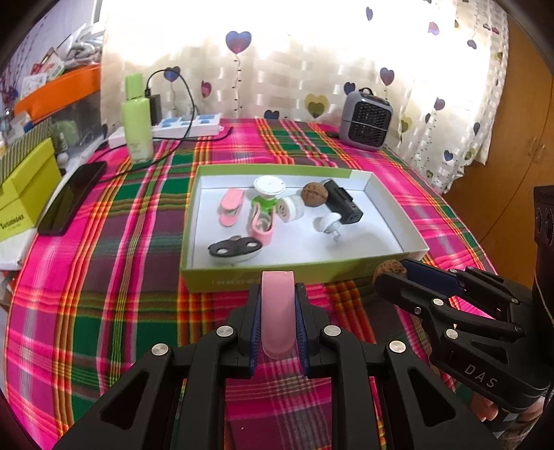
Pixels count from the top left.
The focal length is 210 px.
Q1. For the spot at 330,225 and the spot at 327,343, which is farther from the camera?
A1. the spot at 330,225

Q2. closer to camera: the pink case @ 277,312 or the green box @ 242,277?
A2. the pink case

Q3. Of the plaid table @ 104,277 and the spot at 437,110, which sits deeper in the scene?
A3. the spot at 437,110

Q4. How far does the spot at 301,127 lie from the point of view of this shot, in centimeters?
A4. 47.7 cm

Q5. What's the extra depth of the spot at 232,110 beyond the spot at 132,222, in centimeters?
A5. 27.7 cm

Q6. Say the depth of the spot at 279,257. Answer in centimeters.
A6. 20.0 cm

